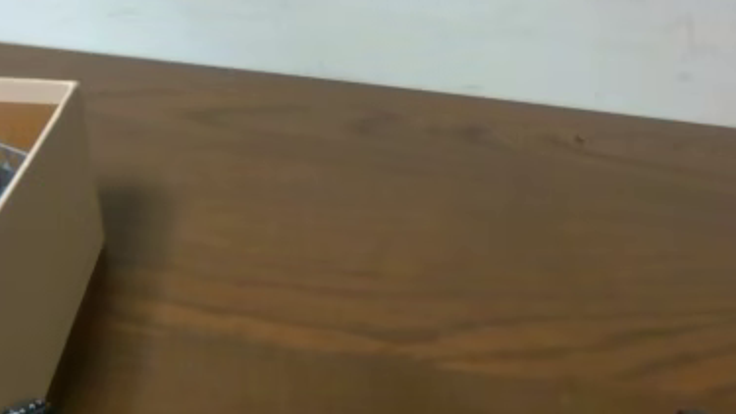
How far is the spot at column 216, row 130 from where the picture was taken?
51.1 cm

Depth estimate for the spot at column 442, row 289, please.
37.9 cm

Of the two, the spot at column 383, row 397 and the spot at column 197, row 267, which is closest to the camera?
The spot at column 383, row 397

From where this photo was taken, how far away is the spot at column 676, row 242?
44.9 cm

